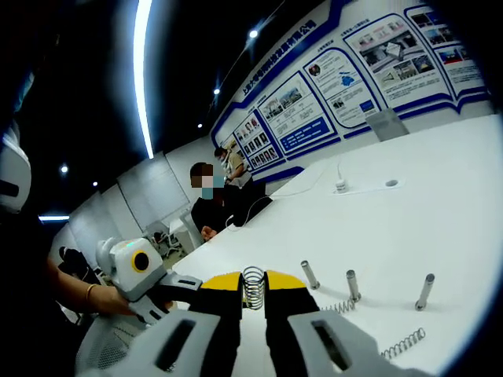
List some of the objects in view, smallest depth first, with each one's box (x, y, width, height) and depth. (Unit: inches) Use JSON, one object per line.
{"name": "silver metal pin", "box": [347, 269, 15, 33], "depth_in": 6.1}
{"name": "silver metal pin", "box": [301, 260, 20, 29], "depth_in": 8.8}
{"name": "white plug", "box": [336, 161, 12, 32], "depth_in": 18.5}
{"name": "white chair", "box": [179, 208, 25, 41], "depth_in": 53.4}
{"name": "blue white wall poster", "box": [304, 49, 76, 79], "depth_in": 61.8}
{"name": "blue white wall poster", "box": [259, 72, 76, 82], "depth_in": 93.3}
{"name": "blue white wall poster", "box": [234, 113, 45, 56], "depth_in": 137.6}
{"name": "white chair", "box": [145, 221, 37, 36], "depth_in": 149.1}

